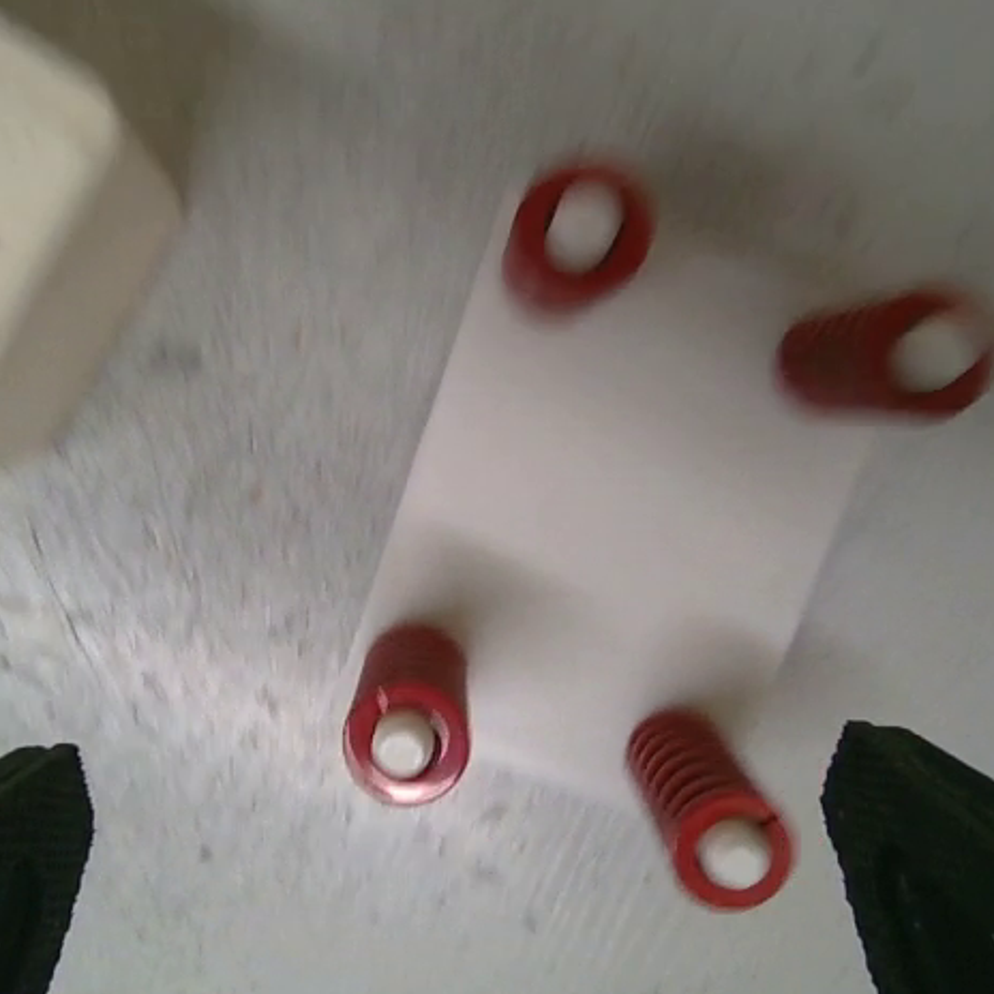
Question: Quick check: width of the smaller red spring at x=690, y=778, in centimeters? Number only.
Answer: 2.4

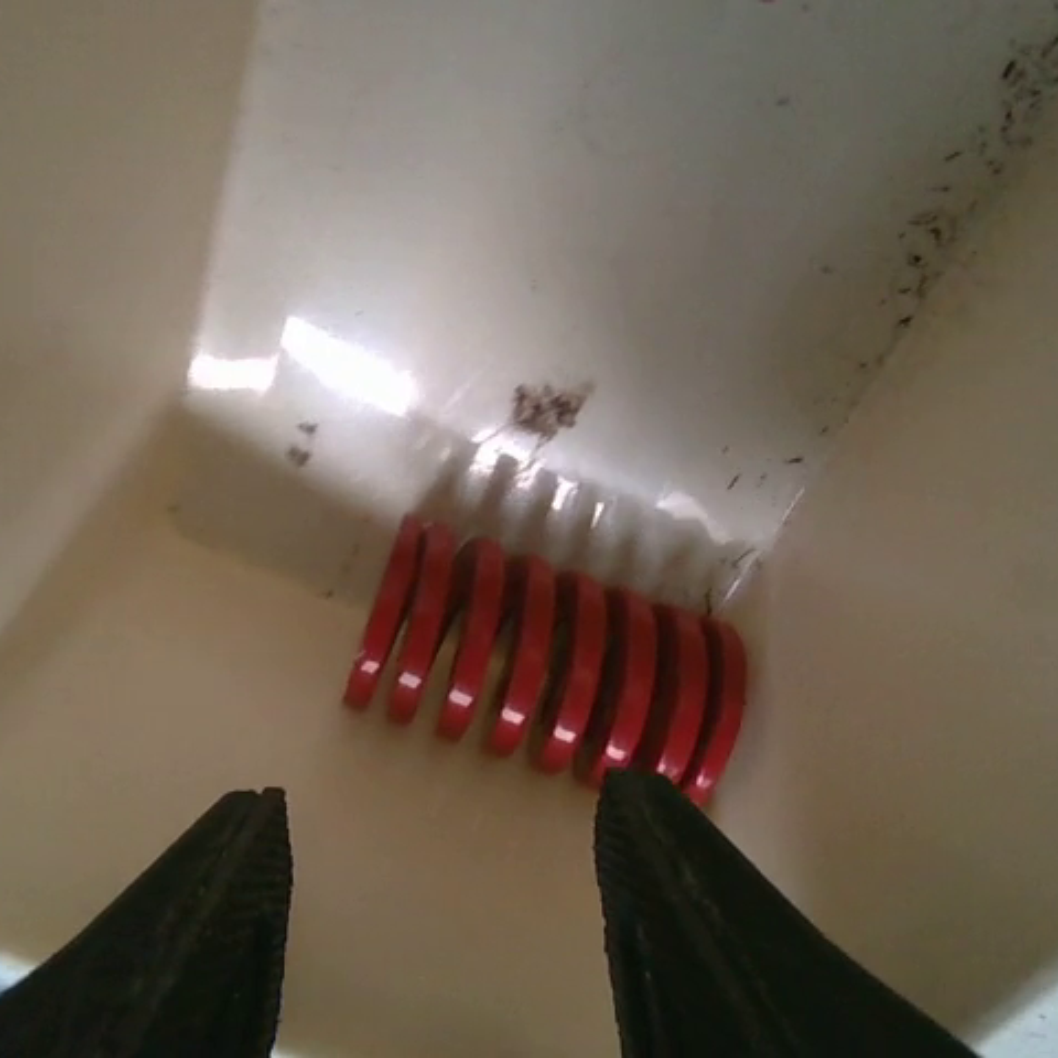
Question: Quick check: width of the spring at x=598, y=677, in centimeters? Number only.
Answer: 2.7

